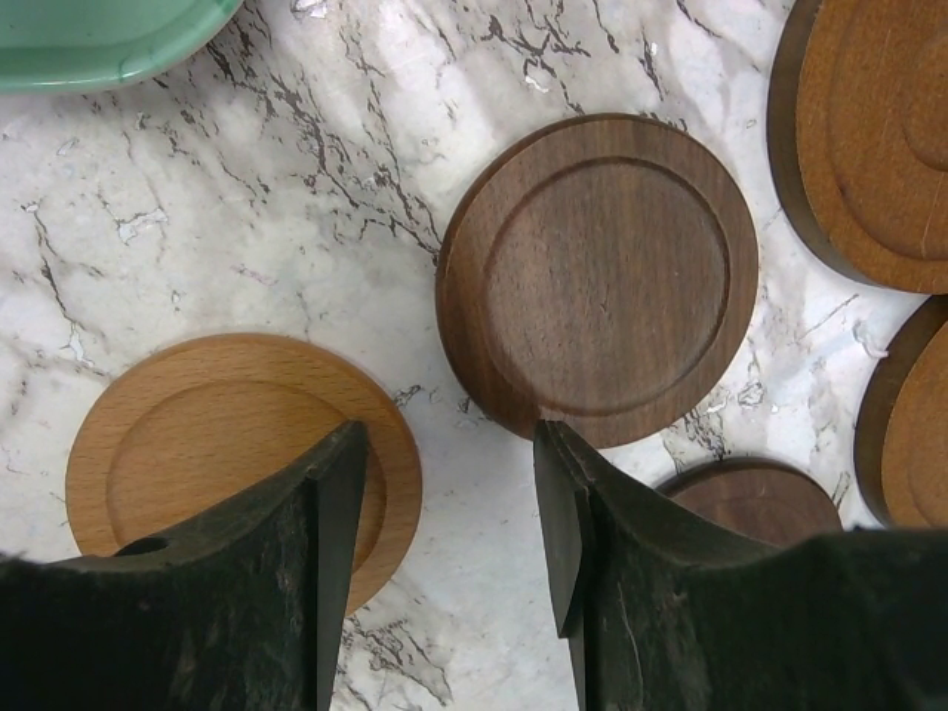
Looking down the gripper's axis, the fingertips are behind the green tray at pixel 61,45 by 4.7 centimeters.
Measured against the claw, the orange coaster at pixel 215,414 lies left.
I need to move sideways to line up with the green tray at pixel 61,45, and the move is 7.9 centimeters left.
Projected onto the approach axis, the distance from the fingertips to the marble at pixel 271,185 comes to 4.0 centimeters.
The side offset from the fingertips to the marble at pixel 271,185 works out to 4.1 centimeters left.
